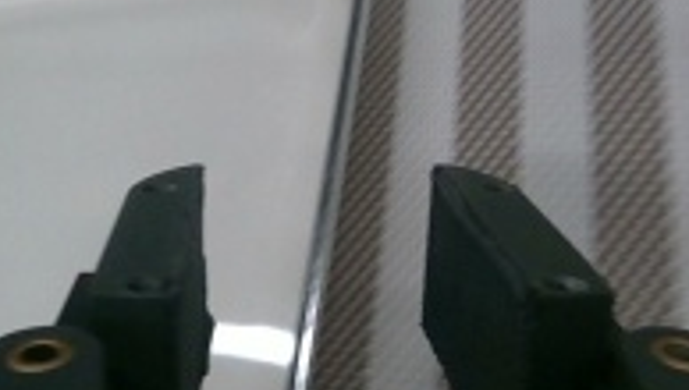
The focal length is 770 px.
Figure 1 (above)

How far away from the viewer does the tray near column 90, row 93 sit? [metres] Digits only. 0.174
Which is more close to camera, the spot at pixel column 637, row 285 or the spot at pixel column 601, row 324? spot at pixel column 601, row 324
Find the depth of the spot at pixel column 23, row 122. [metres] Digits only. 0.177
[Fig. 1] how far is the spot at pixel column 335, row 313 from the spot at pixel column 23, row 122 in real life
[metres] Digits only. 0.095
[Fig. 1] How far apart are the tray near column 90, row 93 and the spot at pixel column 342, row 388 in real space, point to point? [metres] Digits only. 0.094
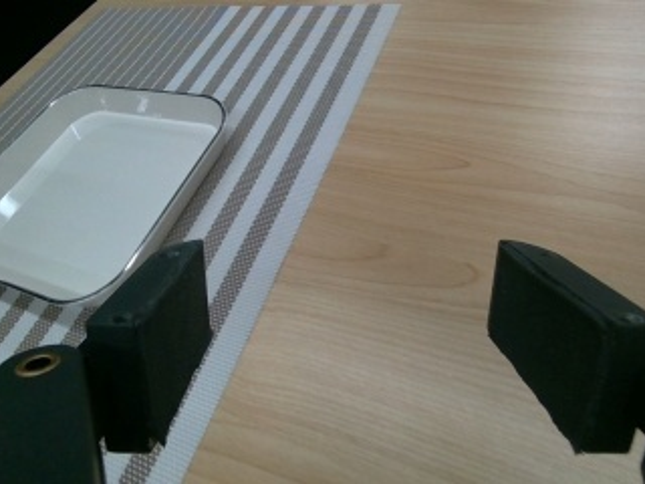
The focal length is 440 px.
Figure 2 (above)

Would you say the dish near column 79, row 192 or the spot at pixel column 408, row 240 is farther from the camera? dish near column 79, row 192
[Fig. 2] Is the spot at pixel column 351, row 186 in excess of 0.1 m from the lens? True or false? True.
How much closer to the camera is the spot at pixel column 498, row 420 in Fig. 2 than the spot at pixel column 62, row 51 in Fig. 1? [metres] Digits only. 0.026
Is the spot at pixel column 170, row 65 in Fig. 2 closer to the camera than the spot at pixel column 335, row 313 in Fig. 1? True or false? False.
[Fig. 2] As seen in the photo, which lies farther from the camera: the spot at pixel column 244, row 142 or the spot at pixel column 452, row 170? spot at pixel column 244, row 142
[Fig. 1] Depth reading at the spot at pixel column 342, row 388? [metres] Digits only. 0.126
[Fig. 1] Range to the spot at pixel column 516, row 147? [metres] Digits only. 0.136
